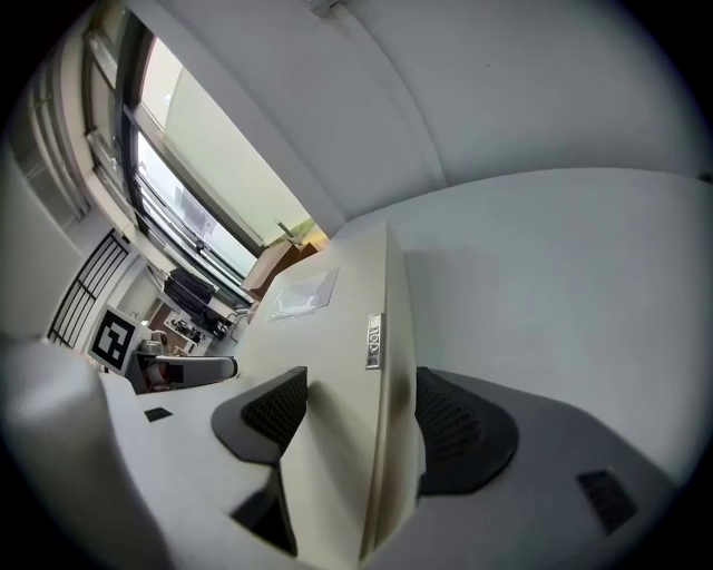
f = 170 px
Operator: Distance of point <452, 217> from the lens? Roughly is fine.
Robot: 23 cm
Operator: depth from camera for the folder seen at <335, 335>
Roughly is fine.
Robot: 11 cm
Operator: What's the distance from my viewpoint to point <339, 325>? Roughly is fine.
Robot: 12 cm
Operator: For this photo, is point <380, 135> or point <380, 306> closer to the camera?
Robot: point <380, 306>
Operator: So how far away from us is point <332, 383> in this picture? Roughly is fine.
Robot: 10 cm
Operator: depth of point <427, 385>
Roughly is fine.
Robot: 7 cm
Operator: What's the distance from my viewpoint to point <500, 292>? Roughly is fine.
Robot: 13 cm
